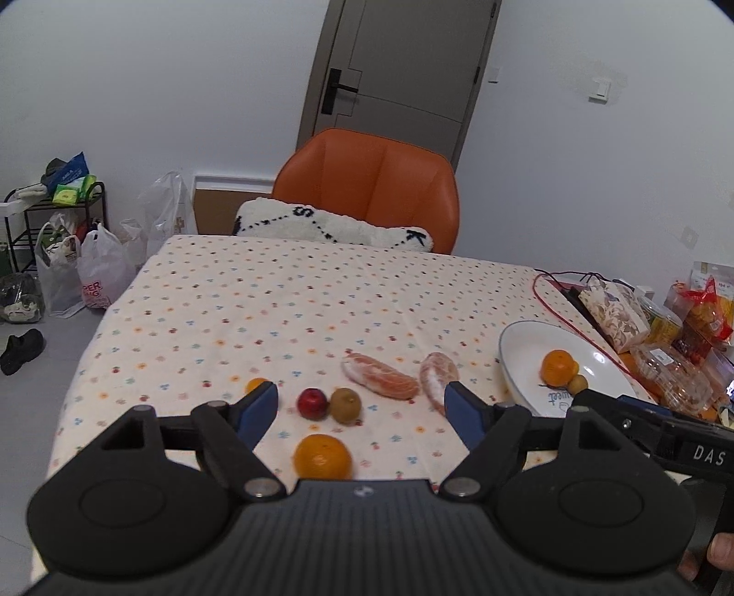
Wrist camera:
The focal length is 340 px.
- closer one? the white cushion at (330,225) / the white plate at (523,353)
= white plate
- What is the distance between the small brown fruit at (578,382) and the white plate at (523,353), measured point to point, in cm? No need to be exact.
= 8
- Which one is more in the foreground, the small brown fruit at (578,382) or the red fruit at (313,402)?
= red fruit
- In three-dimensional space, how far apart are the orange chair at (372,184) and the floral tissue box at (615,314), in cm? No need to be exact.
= 66
